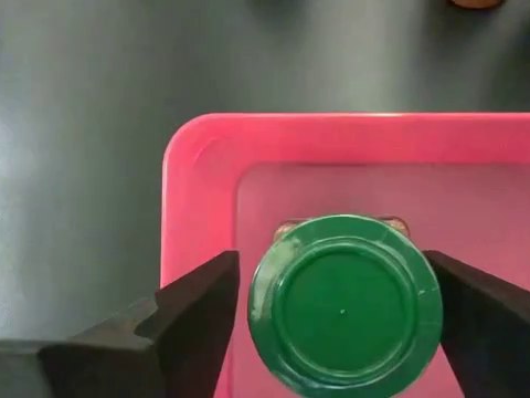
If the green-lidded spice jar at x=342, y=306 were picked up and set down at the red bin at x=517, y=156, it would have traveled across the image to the right.
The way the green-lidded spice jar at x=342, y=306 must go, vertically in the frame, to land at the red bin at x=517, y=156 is up.
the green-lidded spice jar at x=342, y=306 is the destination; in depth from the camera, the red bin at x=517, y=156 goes closer
